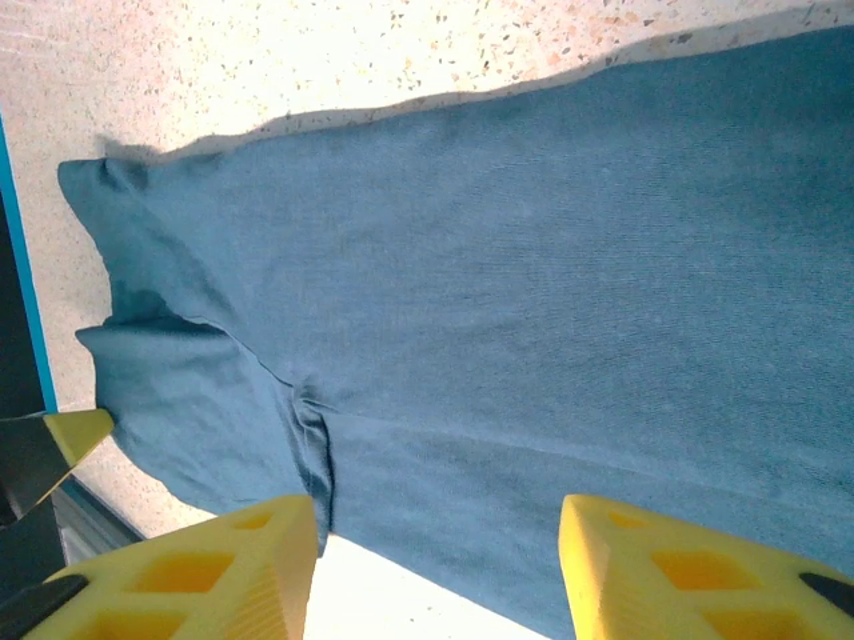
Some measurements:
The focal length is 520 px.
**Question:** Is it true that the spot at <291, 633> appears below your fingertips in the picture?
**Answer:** yes

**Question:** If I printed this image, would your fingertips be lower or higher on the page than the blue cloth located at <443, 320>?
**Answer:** lower

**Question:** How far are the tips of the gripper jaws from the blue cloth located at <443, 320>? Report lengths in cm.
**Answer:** 12.8

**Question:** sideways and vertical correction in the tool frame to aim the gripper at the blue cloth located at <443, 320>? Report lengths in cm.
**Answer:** right by 0.4, down by 2.1

